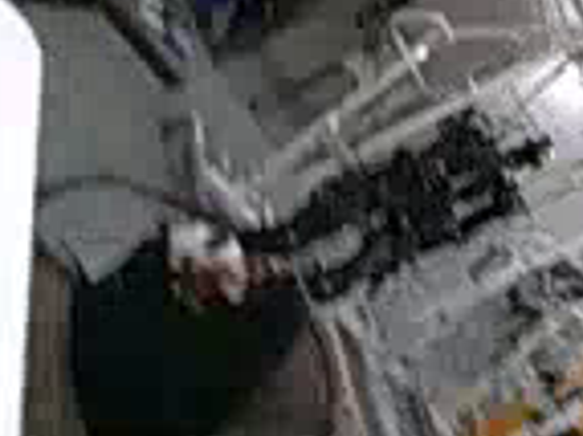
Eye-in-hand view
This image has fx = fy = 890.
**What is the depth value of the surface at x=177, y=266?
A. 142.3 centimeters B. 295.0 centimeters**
A

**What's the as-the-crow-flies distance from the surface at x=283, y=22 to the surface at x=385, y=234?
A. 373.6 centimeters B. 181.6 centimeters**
B

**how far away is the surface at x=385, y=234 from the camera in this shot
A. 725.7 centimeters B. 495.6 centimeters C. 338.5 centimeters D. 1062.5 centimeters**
C

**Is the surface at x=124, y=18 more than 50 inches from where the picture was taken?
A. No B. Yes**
B

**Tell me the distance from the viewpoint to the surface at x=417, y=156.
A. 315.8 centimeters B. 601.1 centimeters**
A

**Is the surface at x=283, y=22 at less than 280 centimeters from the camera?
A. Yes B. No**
B

